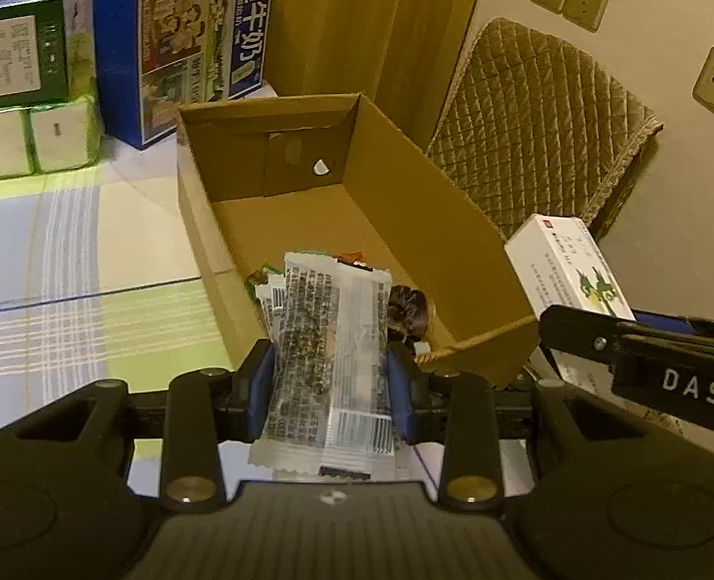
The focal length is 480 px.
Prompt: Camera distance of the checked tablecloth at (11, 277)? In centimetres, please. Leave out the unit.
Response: 39.8

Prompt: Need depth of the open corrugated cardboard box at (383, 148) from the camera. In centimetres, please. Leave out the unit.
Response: 51.1

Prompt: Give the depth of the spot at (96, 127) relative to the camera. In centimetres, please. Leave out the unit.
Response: 51.5

